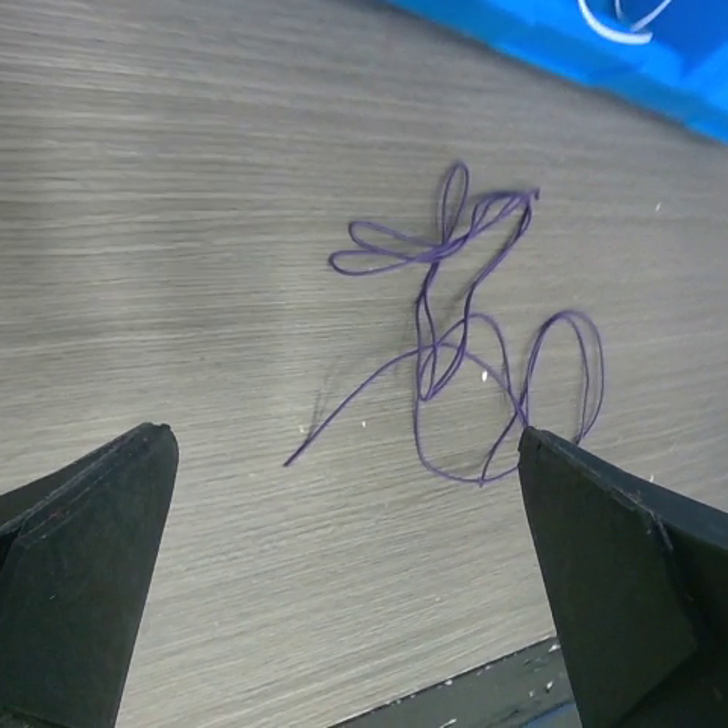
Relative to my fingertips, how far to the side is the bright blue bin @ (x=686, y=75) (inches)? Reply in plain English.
About 6.7 inches right.
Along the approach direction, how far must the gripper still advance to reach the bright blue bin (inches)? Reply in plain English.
It's 8.6 inches.
